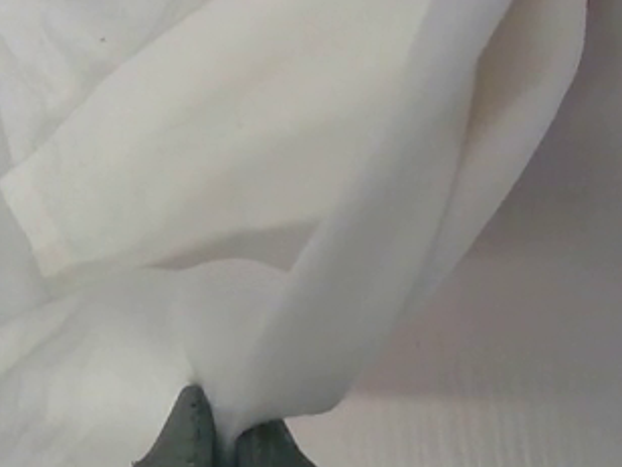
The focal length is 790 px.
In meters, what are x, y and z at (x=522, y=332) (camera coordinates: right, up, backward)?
(0.060, -0.029, -0.229)

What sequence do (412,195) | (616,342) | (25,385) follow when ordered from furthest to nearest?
(25,385)
(616,342)
(412,195)

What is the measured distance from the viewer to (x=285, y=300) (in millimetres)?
133

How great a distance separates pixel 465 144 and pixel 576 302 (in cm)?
6.1

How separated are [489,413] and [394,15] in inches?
4.66

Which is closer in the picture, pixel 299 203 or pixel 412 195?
pixel 412 195

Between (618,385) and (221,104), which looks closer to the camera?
(618,385)

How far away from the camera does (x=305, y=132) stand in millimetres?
251

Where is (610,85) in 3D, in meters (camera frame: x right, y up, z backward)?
(0.074, 0.036, -0.208)

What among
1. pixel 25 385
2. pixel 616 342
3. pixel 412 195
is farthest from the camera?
pixel 25 385

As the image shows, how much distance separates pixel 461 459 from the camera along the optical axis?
9.61 inches

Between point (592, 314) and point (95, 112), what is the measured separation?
192 mm

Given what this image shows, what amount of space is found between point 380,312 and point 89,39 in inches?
8.56

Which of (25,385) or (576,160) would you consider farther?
(25,385)

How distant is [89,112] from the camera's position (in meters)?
0.304

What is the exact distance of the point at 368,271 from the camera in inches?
5.84

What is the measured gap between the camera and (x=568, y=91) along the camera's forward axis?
0.215m

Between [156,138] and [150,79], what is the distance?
0.021m

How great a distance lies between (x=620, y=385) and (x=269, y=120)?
0.426 ft

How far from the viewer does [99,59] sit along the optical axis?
315 millimetres

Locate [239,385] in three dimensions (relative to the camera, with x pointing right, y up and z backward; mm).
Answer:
(-11, -24, -124)

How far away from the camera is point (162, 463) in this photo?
9.8 cm

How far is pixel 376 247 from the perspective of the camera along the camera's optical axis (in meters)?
0.151
